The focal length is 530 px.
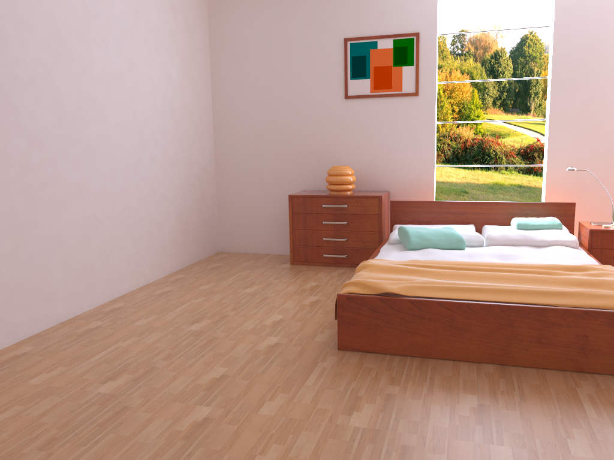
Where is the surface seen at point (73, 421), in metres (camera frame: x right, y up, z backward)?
(-0.91, -0.75, -2.07)

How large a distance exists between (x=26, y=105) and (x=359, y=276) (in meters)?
2.08

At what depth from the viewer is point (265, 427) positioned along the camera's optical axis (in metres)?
2.00

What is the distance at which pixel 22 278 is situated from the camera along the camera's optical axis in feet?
9.71

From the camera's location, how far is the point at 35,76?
3.01m

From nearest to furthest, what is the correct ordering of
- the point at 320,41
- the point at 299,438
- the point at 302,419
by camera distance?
the point at 299,438
the point at 302,419
the point at 320,41

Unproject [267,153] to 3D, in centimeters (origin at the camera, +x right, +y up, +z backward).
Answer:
(-37, 73, -502)

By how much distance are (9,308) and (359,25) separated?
3.47m

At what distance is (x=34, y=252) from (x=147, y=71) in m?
1.72

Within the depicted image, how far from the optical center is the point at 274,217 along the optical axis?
5102 millimetres

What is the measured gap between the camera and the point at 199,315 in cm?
333

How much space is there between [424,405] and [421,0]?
138 inches

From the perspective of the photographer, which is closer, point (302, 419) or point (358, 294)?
point (302, 419)

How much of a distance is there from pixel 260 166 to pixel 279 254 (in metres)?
0.86

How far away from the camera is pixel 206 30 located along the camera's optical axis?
16.2 feet

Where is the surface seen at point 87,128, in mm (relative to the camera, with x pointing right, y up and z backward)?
(-1417, 657, -3437)

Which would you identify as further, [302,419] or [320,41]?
[320,41]

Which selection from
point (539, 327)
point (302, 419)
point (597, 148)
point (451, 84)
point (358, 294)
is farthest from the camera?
point (451, 84)

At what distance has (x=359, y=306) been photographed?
2.66 m

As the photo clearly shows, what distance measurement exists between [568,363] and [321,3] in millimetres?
3584

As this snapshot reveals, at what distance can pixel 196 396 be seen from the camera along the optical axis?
7.39 feet

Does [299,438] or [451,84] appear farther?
[451,84]

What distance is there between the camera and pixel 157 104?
165 inches
